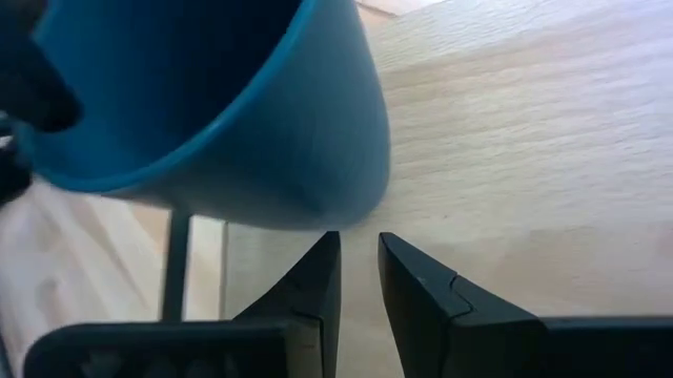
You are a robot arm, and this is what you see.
* **the blue cup up/down offset (gripper frame):** Up by 4.5 cm
* **sideways offset of the blue cup from fingertips:** Left by 2.7 cm
